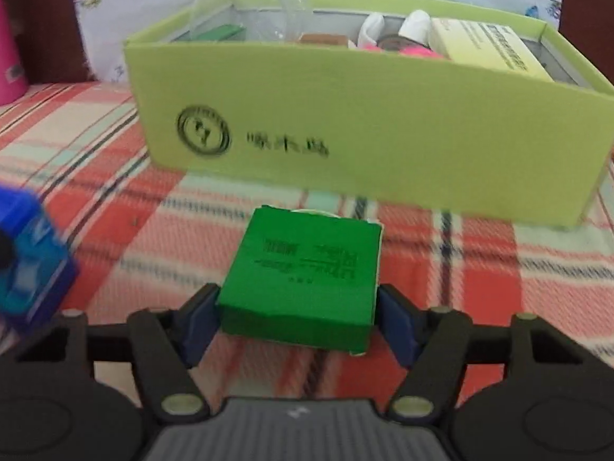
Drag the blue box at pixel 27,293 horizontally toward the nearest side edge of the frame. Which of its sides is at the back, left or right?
right

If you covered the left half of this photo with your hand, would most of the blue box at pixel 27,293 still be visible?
no

